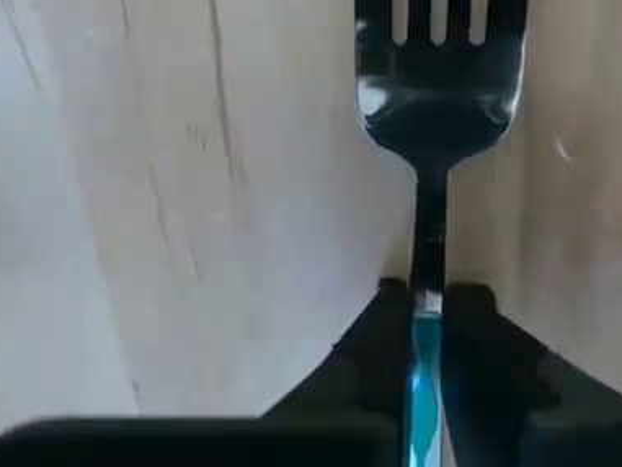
Query: Which object has the greater depth, the spot at pixel column 510, row 361 or the spot at pixel column 71, row 239?
Result: The spot at pixel column 71, row 239.
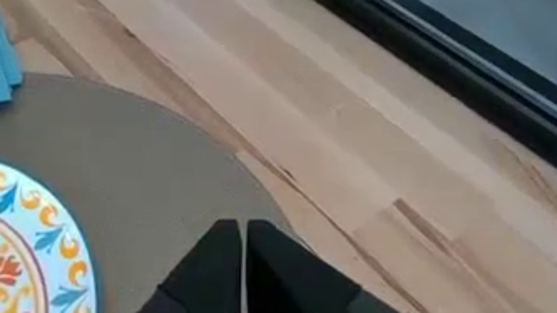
Query: Which object has the greater depth, the spot at pixel column 367, row 273 or the spot at pixel column 405, row 97?
Result: The spot at pixel column 405, row 97.
